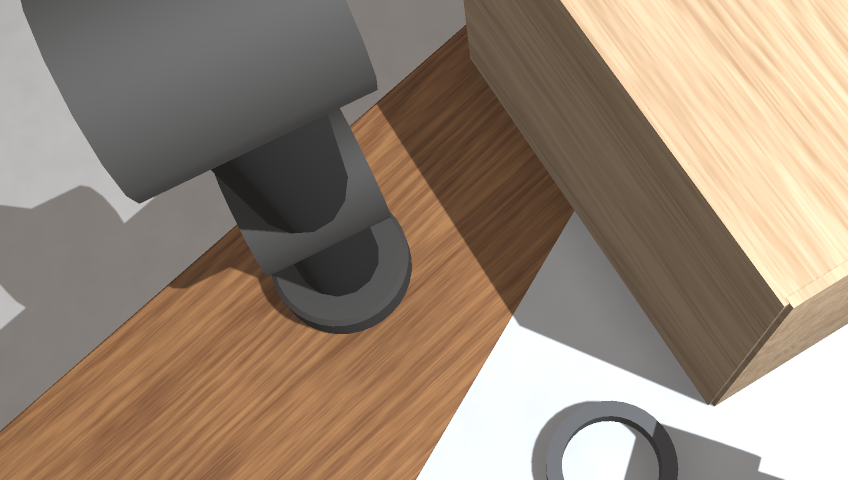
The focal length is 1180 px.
Give me the range from the camera to point (335, 24). I need it in centimeters. About 39 centimeters from the camera.
Give me the range from the camera to point (337, 283). I need it in centimeters. About 92 centimeters from the camera.
Give me the range from the camera to point (614, 209). I need it in centimeters. About 87 centimeters from the camera.
Give me the range from the camera to point (307, 315). I need it in centimeters. About 96 centimeters from the camera.
Give me the range from the camera to point (473, 345). I need it in centimeters. About 97 centimeters from the camera.
Give me the range from the camera to point (554, 195). I need it in centimeters. About 100 centimeters from the camera.
From the camera, how far is point (642, 307), in centimeters? About 96 centimeters from the camera.
